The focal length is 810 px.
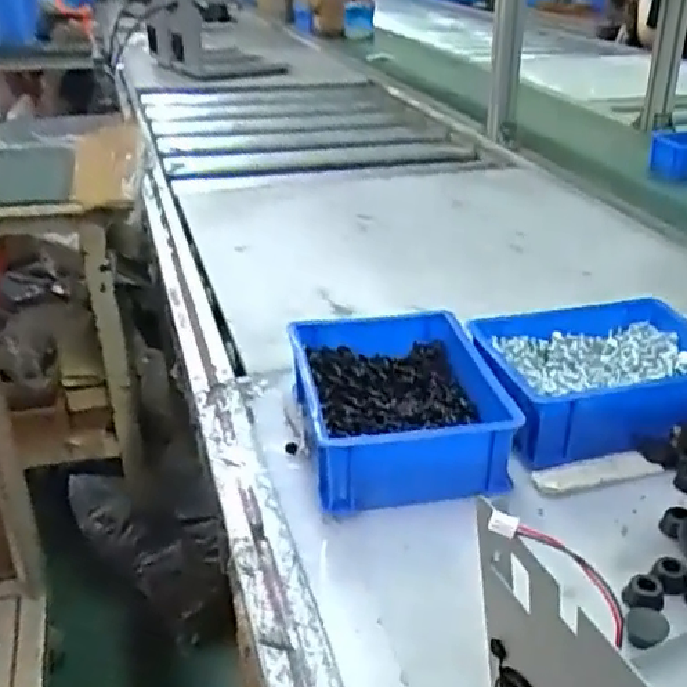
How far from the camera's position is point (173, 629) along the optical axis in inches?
57.57

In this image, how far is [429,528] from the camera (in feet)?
1.771

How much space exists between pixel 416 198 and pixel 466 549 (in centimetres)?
77.6

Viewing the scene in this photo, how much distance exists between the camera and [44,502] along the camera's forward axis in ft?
5.133

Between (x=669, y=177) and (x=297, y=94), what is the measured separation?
105.4cm

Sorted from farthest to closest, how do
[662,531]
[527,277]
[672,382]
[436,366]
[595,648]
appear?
[527,277] → [436,366] → [672,382] → [662,531] → [595,648]

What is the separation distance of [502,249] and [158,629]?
3.119 feet

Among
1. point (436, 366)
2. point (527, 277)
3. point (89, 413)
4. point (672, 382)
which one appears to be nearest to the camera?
point (672, 382)

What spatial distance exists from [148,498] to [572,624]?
1371mm

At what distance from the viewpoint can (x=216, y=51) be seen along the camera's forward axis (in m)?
2.437

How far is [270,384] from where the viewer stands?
734mm

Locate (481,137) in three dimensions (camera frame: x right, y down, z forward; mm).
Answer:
(272, -401, 1609)

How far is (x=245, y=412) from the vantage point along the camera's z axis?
69.0 cm

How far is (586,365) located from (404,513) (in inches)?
9.74

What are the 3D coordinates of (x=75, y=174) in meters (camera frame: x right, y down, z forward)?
(-0.411, -0.257, 1.309)

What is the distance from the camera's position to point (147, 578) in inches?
58.54

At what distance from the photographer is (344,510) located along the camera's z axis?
1.855 ft

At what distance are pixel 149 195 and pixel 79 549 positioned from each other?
2.338ft

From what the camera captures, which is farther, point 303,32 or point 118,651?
point 303,32

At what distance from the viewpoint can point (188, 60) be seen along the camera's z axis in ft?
6.606

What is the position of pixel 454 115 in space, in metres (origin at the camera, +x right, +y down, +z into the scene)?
(0.240, -0.489, 1.781)

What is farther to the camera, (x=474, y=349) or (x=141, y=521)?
(x=141, y=521)
